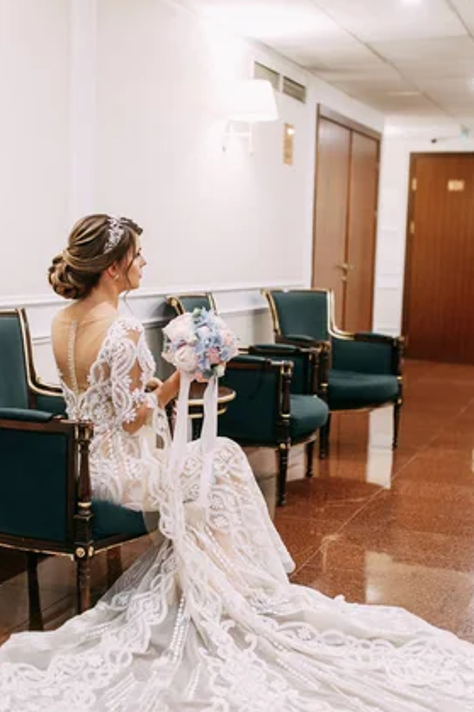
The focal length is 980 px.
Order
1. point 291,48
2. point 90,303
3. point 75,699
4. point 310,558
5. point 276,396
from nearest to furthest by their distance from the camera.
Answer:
point 75,699
point 90,303
point 310,558
point 276,396
point 291,48

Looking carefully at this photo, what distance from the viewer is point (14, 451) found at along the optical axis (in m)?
3.17

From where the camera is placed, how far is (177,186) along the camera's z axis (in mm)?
5512

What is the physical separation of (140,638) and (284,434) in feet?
7.24

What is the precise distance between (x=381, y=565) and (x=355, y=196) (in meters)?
5.21

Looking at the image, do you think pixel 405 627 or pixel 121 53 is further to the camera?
pixel 121 53

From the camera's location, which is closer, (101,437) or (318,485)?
(101,437)

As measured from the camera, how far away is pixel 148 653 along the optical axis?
114 inches

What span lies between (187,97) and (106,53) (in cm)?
95

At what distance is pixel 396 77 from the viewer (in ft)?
24.9

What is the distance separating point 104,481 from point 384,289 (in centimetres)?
906

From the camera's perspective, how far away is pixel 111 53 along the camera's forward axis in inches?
186

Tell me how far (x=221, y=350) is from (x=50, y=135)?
1.65 meters

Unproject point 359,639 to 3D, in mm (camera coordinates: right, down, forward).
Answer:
(388, 900, 3093)

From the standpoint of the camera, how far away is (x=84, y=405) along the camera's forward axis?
3197mm

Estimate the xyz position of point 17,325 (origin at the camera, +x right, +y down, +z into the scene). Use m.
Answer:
(-0.87, -0.12, 3.85)

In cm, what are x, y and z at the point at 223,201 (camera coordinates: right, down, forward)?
(-9, -97, 615)

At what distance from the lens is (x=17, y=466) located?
125 inches

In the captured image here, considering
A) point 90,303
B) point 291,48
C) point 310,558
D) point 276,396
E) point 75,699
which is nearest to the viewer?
point 75,699

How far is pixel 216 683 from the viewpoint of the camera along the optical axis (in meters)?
2.71

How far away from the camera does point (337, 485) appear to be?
547 centimetres

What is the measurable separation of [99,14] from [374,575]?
284 cm

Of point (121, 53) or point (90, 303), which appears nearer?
point (90, 303)
